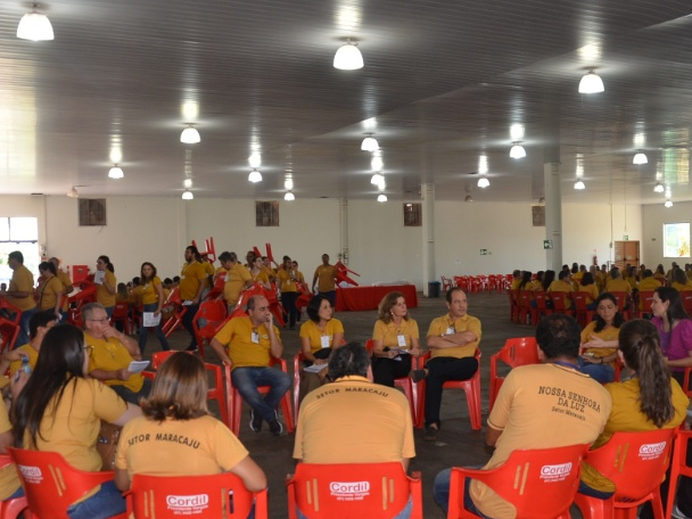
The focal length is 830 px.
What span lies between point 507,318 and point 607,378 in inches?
456

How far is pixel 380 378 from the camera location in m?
6.40

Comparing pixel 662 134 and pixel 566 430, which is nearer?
pixel 566 430

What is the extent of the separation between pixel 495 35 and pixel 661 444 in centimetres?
470

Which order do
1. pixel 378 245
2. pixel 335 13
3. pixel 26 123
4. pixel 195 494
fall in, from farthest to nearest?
pixel 378 245 > pixel 26 123 > pixel 335 13 > pixel 195 494

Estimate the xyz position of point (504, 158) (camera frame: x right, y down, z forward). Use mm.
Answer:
(3323, -2108, 17213)

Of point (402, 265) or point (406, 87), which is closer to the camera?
point (406, 87)

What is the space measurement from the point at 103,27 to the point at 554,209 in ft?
38.8

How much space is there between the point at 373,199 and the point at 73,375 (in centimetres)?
2586

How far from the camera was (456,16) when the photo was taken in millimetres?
6641

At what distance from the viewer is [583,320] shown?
14454 mm

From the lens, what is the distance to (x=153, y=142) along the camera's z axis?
13.9m

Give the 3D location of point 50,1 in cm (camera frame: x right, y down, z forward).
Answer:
(-213, -186, 616)

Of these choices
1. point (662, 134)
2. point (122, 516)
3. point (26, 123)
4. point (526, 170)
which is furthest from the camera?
point (526, 170)

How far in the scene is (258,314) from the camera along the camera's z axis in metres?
6.54

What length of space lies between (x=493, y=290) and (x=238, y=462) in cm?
2622

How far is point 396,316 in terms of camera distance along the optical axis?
6.66 m

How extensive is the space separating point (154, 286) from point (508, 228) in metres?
21.0

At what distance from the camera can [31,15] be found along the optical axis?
19.3ft

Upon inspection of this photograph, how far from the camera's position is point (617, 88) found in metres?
9.91

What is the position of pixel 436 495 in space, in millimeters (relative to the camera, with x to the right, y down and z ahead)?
(388, 1010, 3536)

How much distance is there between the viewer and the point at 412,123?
12.4m

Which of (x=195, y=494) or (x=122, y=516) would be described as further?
(x=122, y=516)
